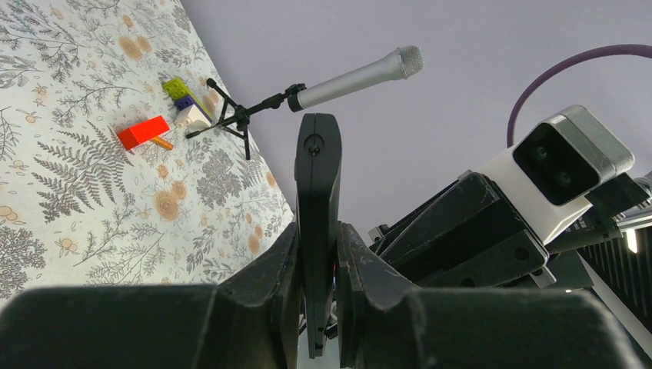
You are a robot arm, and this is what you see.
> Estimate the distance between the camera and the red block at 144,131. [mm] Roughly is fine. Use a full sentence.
The depth at the red block at 144,131 is 462 millimeters.
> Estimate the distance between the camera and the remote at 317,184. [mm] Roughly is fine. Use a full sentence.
The depth at the remote at 317,184 is 92 millimeters.
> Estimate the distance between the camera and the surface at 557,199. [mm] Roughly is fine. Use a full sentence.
The depth at the surface at 557,199 is 184 millimeters.
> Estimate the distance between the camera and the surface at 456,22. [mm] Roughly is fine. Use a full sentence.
The depth at the surface at 456,22 is 681 millimeters.
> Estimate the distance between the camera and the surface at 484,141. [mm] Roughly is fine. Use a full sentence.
The depth at the surface at 484,141 is 774 millimeters.
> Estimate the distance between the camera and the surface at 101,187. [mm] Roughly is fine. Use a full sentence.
The depth at the surface at 101,187 is 400 millimeters.
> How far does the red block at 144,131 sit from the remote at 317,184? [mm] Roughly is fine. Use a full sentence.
A string stretched from the remote at 317,184 to the red block at 144,131 would measure 456 millimeters.
